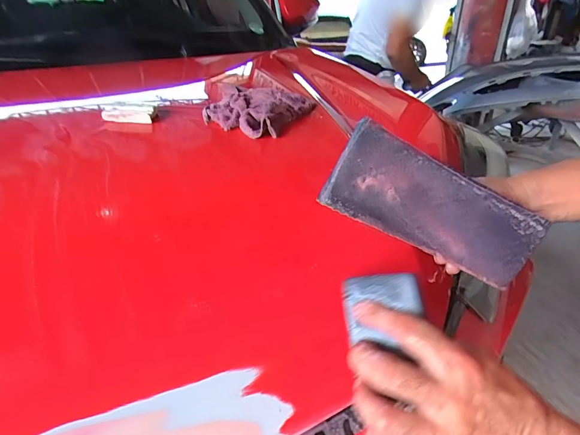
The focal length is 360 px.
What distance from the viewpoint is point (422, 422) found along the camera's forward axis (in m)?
0.254

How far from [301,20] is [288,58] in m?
0.607

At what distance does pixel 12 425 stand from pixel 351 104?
3.629 ft

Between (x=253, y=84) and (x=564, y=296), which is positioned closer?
(x=564, y=296)

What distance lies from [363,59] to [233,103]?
1276mm

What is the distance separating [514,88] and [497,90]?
0.070 meters

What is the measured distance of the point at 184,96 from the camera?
4.886 ft

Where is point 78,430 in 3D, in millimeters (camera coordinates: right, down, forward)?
(-147, 148, 250)

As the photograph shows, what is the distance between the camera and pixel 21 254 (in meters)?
0.323

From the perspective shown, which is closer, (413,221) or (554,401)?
(413,221)

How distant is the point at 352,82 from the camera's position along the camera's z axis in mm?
1313

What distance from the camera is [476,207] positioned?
0.351 meters

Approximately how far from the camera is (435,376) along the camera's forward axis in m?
0.262

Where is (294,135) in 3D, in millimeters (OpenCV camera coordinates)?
(7, -123, 544)

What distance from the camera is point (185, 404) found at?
0.275 metres

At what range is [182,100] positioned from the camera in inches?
60.81

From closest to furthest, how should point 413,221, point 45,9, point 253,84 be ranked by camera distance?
1. point 413,221
2. point 253,84
3. point 45,9

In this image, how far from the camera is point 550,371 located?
120.3 cm

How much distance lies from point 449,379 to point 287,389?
5.00 inches

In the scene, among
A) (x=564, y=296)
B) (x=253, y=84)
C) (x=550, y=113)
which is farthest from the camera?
(x=253, y=84)

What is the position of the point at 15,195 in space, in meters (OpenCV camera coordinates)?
(-0.291, -0.024, 0.383)

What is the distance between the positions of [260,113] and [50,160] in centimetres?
27.5

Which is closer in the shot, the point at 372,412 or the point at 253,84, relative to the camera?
the point at 372,412
